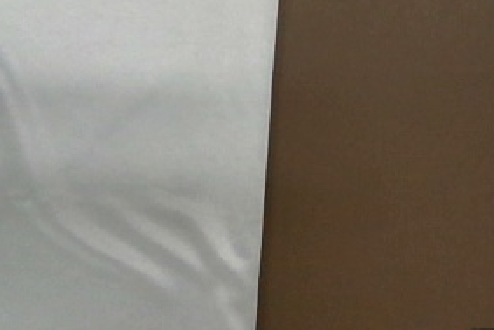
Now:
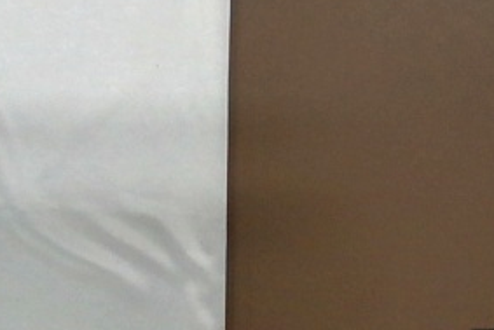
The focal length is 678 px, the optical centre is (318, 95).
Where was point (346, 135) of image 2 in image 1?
[394, 138]
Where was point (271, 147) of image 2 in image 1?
[314, 147]
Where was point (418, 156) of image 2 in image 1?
[468, 163]
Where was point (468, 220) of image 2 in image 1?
out of view
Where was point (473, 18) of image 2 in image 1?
out of view
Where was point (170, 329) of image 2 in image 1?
out of view
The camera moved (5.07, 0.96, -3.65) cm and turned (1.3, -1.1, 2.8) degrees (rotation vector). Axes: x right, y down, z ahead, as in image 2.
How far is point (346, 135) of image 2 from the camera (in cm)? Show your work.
In image 1: (394, 138)
Lens distortion: small
With the camera's turn undone = (394, 138) rotated by (-1.3, 1.1, -2.8) degrees = (410, 149)
Parallax in x = 410 − 346 = 64 px
Pixels from centre = 410 − 318 = 92 px
Depth = (focal length × move right − pixels from centre × move ahead) / parallax = (678 × 5.07 − 92 × (-3.65)) / 64 = (3437.46 − (-335.8)) / 64 = 3773.26 / 64 = 59.0 cm
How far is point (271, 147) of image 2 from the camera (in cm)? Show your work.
In image 1: (314, 147)
Lens distortion: small
With the camera's turn undone = (314, 147) rotated by (-1.3, 1.1, -2.8) degrees = (330, 162)
Parallax in x = 330 − 271 = 59 px
Pixels from centre = 330 − 318 = 12 px
Depth = (focal length × move right − pixels from centre × move ahead) / parallax = (678 × 5.07 − 12 × (-3.65)) / 59 = (3437.46 − (-43.8)) / 59 = 3481.26 / 59 = 59.0 cm
